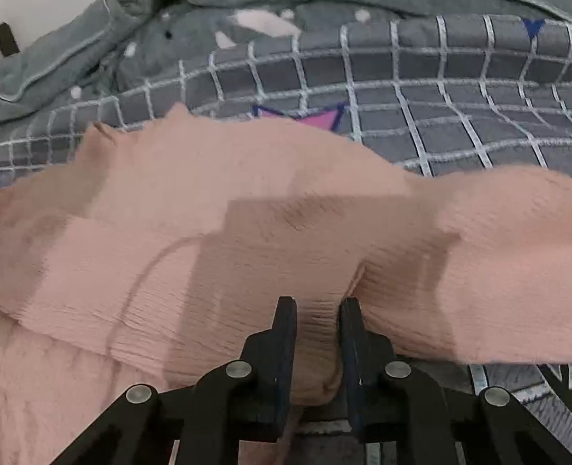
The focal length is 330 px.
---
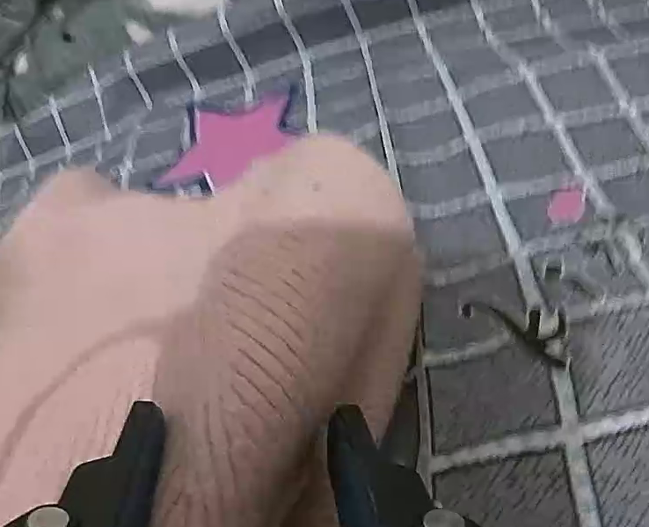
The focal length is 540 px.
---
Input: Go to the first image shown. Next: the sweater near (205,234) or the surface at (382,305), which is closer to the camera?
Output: The surface at (382,305)
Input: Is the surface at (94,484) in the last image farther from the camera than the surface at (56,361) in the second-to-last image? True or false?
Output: False
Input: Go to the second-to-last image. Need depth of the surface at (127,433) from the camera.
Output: 0.055 m
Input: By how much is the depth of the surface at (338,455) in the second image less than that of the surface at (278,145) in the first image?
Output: 0.119 m
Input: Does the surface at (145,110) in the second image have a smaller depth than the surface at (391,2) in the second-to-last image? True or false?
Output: False
